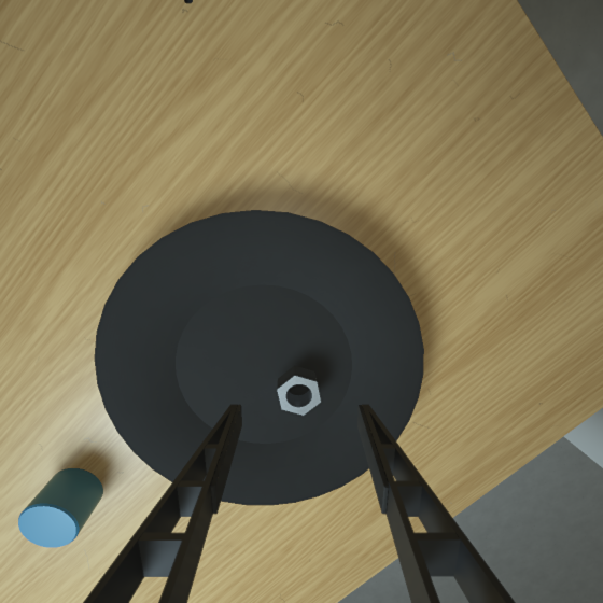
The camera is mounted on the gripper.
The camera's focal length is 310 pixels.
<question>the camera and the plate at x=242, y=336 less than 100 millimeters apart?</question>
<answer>no</answer>
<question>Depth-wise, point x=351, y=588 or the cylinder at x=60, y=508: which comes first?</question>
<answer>the cylinder at x=60, y=508</answer>
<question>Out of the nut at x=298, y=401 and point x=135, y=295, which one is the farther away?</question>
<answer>the nut at x=298, y=401</answer>
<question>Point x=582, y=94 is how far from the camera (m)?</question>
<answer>0.923 meters</answer>
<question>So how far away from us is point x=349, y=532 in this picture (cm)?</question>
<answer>25.5 centimeters</answer>
